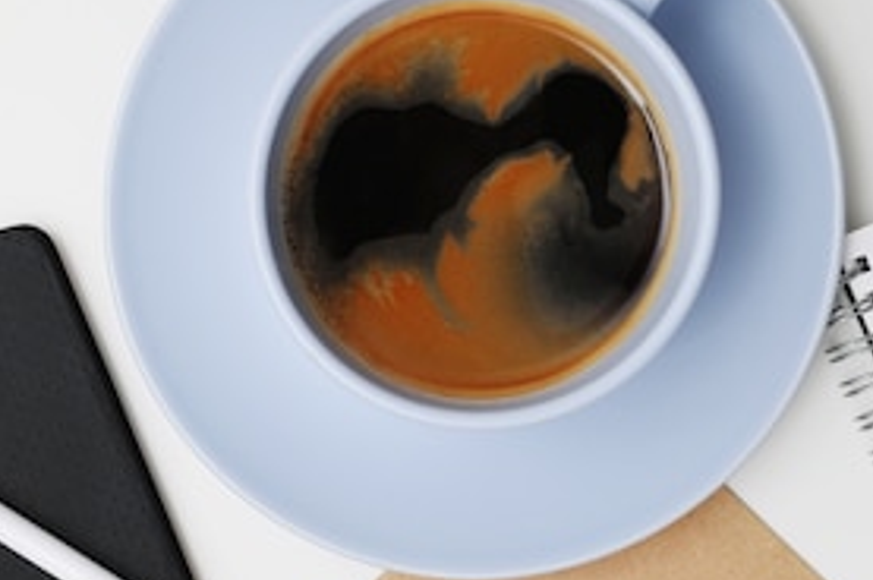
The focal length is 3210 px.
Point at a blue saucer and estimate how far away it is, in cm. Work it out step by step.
Pixel: (360, 436)
Endpoints: (165, 14), (751, 449)
Size in pixels = √((751 − 165)² + (449 − 14)²) = 730 px
True size ≈ 16.9 cm
Depth = focal length × true size / size in pixels = 3210 × 16.9 / 730 = 74.3 cm
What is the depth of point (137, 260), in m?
0.75
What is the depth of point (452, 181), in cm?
73.8
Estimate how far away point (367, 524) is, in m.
0.74
